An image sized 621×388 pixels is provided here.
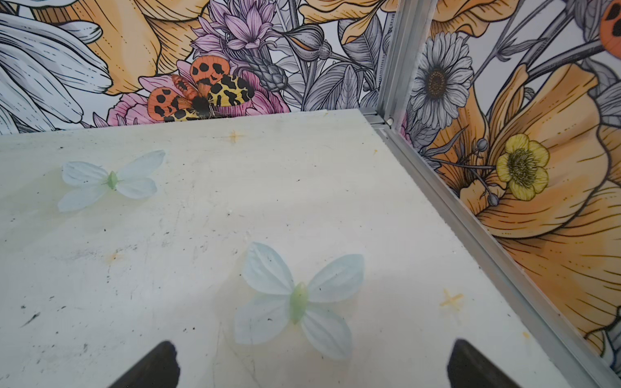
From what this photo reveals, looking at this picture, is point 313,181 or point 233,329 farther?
point 313,181

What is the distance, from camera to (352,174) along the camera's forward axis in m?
0.340

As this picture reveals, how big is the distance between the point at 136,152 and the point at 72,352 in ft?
0.742

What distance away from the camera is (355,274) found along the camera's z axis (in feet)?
0.786

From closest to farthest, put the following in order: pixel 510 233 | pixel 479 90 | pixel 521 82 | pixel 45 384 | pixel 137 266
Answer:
pixel 45 384 → pixel 137 266 → pixel 521 82 → pixel 510 233 → pixel 479 90

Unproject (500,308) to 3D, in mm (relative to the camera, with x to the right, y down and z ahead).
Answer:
(157, 88, 223)

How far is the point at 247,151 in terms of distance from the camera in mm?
361

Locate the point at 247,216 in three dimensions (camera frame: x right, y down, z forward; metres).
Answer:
(-0.064, 0.022, 0.281)

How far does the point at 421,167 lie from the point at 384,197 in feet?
0.377

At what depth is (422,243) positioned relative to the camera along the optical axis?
26.8 cm

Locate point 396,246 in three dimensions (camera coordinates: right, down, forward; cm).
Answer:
(8.3, 4.8, 26.3)

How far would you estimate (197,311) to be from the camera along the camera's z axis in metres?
0.210

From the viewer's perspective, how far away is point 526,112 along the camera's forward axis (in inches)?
11.11

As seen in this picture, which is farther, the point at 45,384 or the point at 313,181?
the point at 313,181

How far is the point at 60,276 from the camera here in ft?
0.738

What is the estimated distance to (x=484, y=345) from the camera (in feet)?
0.660

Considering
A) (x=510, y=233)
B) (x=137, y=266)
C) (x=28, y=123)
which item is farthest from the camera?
(x=28, y=123)

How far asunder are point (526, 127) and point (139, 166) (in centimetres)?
43.3

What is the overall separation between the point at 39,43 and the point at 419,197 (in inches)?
18.96

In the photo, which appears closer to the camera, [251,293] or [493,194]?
[251,293]

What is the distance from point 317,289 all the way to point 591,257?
242 mm

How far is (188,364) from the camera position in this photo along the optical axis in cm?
18.4

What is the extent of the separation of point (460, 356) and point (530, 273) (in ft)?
0.878
